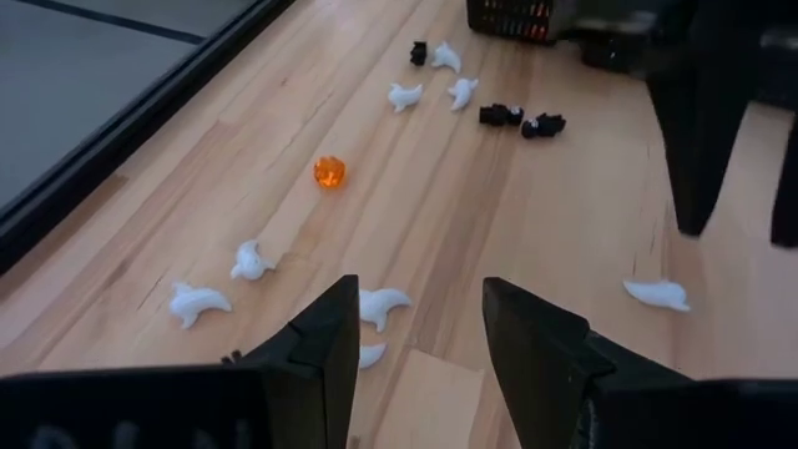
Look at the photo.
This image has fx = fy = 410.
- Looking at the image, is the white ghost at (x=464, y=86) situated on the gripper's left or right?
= right
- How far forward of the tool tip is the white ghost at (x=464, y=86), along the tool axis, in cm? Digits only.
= 26.5
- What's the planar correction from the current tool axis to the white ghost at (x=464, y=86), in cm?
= 4.2 to the right, 5.2 up
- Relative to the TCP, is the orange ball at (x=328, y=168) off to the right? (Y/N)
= N.
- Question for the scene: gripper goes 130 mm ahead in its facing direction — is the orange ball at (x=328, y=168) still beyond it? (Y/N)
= Y.
